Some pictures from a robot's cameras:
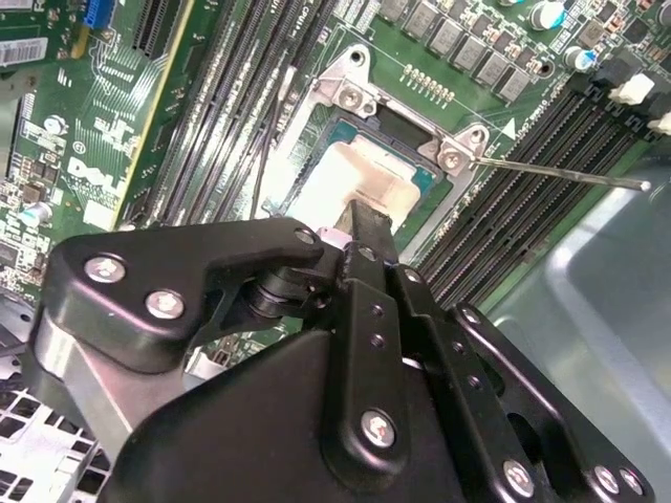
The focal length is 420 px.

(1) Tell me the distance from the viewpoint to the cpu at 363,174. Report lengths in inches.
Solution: approximately 6.5 inches
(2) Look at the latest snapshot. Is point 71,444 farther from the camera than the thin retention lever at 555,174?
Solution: yep
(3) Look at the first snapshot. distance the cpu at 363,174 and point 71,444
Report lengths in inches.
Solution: approximately 8.9 inches
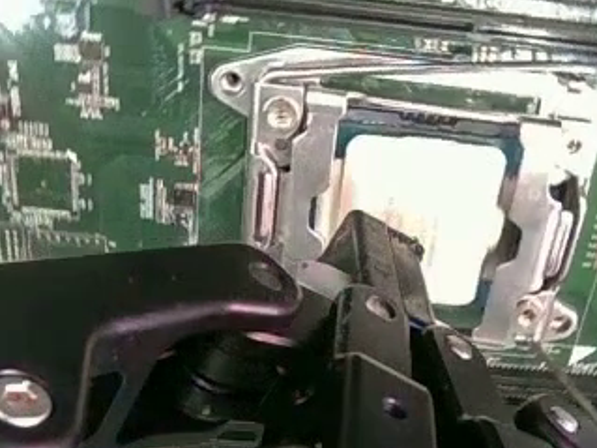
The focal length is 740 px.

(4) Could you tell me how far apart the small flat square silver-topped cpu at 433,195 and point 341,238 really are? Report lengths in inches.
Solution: approximately 1.4 inches
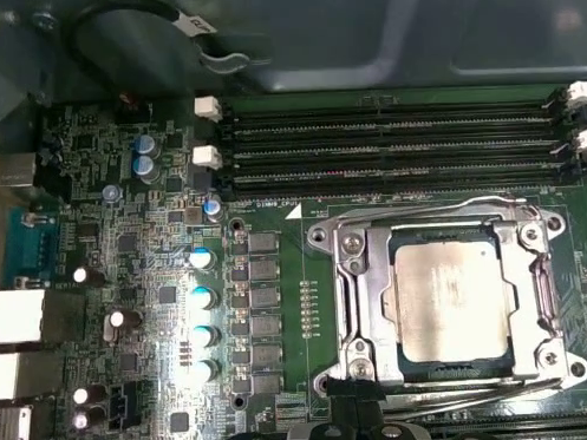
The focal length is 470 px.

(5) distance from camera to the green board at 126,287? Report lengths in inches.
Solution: approximately 7.3 inches
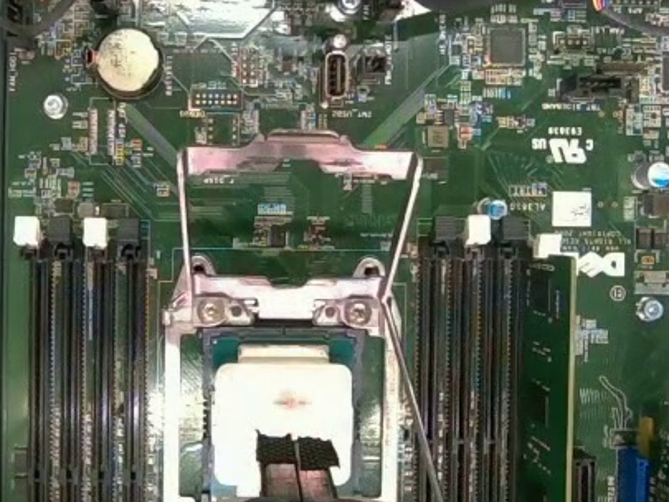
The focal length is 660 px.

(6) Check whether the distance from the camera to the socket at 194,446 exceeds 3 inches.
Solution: yep
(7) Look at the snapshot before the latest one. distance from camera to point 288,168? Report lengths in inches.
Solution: approximately 7.5 inches
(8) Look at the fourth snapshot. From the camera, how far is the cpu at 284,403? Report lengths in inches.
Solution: approximately 8.1 inches
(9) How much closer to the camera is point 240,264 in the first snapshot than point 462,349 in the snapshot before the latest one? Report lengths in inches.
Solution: 2.9 inches
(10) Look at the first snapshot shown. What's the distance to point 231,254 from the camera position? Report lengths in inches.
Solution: approximately 3.5 inches
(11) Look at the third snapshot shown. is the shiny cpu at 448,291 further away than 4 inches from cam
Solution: yep
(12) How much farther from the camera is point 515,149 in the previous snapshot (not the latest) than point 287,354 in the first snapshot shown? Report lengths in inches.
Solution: 4.3 inches
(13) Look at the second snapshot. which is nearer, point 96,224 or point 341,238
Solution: point 341,238
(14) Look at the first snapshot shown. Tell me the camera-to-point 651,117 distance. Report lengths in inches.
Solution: approximately 5.7 inches
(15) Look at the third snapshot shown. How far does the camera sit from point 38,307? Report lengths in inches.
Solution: approximately 6.1 inches
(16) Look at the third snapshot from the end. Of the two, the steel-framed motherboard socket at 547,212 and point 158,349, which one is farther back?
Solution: the steel-framed motherboard socket at 547,212
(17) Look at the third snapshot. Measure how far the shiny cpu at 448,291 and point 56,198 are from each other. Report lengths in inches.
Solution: approximately 6.1 inches
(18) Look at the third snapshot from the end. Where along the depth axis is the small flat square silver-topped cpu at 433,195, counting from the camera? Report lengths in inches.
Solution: approximately 7.2 inches
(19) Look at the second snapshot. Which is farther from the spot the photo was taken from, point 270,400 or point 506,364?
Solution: point 506,364
